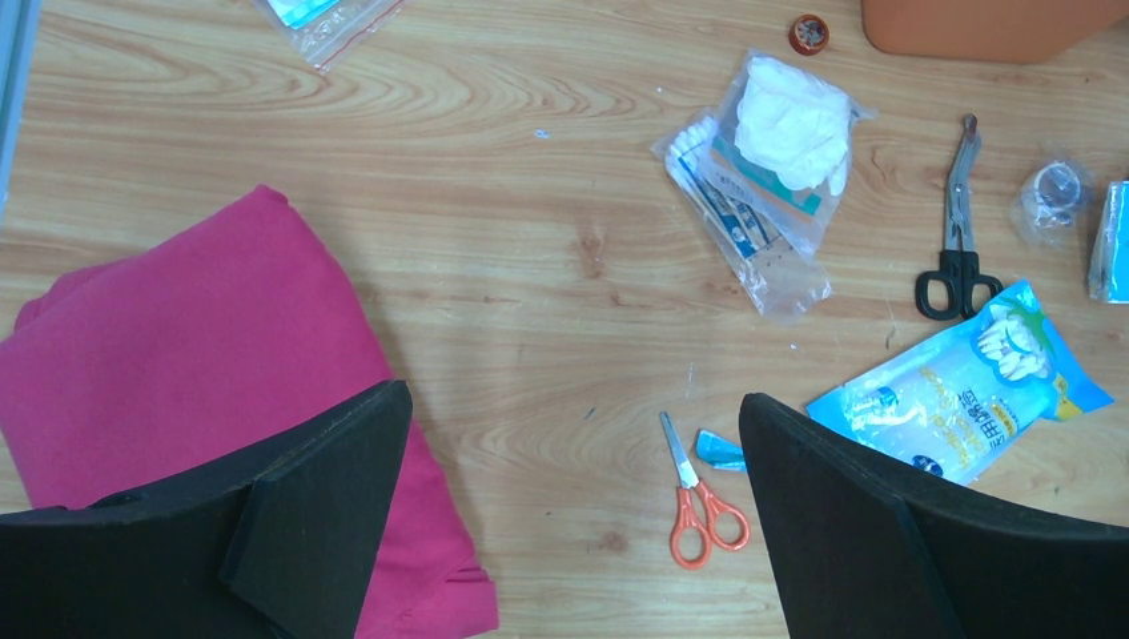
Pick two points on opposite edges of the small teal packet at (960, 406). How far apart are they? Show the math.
Physical size ≈ 8.1 cm
Edge pixels: (923, 342), (993, 461)
Apparent size = √((993 - 923)² + (461 - 342)²) = 138 px
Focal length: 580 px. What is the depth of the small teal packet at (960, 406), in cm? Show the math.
Distance from the camera = focal length × physical size / apparent size = 580 × 8.1 / 138 = 34.0 cm
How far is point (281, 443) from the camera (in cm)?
9.9
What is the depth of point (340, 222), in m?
0.33
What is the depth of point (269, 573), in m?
0.08
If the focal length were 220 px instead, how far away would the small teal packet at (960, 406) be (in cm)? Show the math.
Distance from the camera = focal length × physical size / apparent size = 220 × 8.1 / 138 = 12.9 cm
